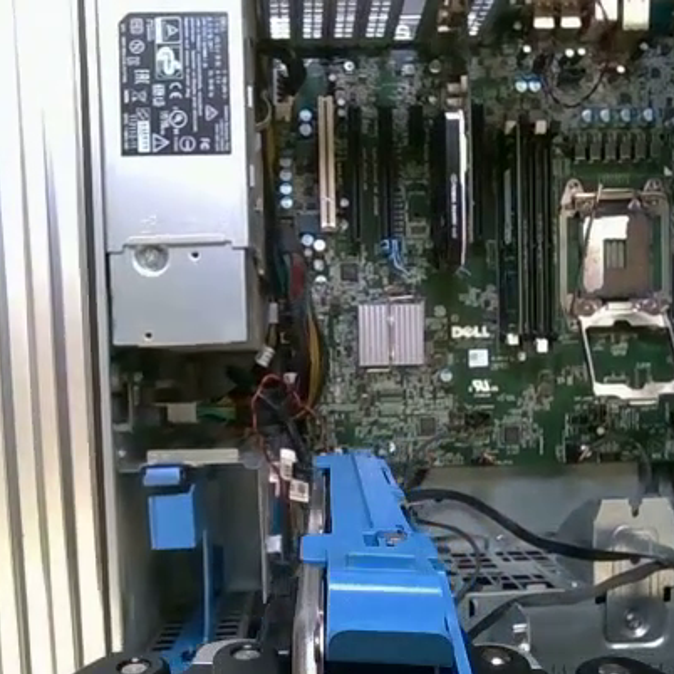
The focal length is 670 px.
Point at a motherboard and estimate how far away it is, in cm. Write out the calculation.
Location: (550, 319)
Edges: (504, 43), (520, 464)
Size in the image = √((520 - 504)² + (464 - 43)²) = 421 px
True size ≈ 28.9 cm
Distance from the camera = focal length · true size / size in the image = 670 · 28.9 / 421 = 46.0 cm
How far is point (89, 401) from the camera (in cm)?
31.4
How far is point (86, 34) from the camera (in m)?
0.300
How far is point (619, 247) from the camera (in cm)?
45.5
